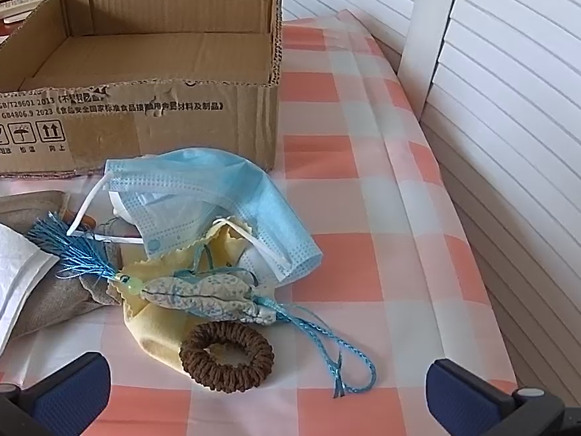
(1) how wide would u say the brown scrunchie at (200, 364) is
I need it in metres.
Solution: 0.05 m
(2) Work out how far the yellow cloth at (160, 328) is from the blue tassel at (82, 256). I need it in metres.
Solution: 0.07 m
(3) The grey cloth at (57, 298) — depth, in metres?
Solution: 0.26 m
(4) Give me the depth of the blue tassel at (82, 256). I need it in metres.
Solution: 0.28 m
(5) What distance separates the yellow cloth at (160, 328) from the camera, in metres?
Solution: 0.26 m
